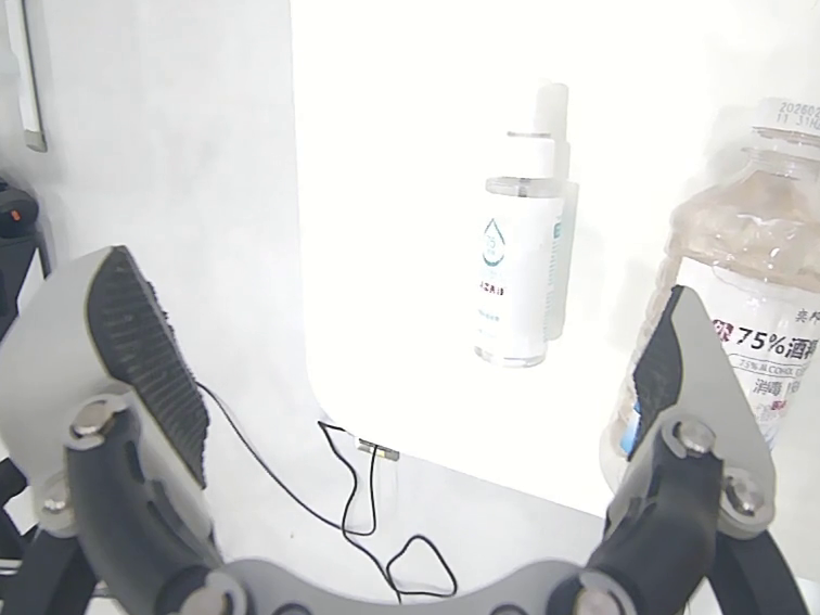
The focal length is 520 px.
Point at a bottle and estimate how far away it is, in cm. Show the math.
Pixel: (524, 202)
Edge pixels: (510, 367), (530, 96)
Size in the image = √((530 − 510)² + (367 − 96)²) = 272 px
Real size ≈ 13.6 cm
Depth = focal length × real size / size in the image = 520 × 13.6 / 272 = 26.0 cm
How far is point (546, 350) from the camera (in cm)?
27.1
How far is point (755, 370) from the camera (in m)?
0.191
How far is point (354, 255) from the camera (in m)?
0.341
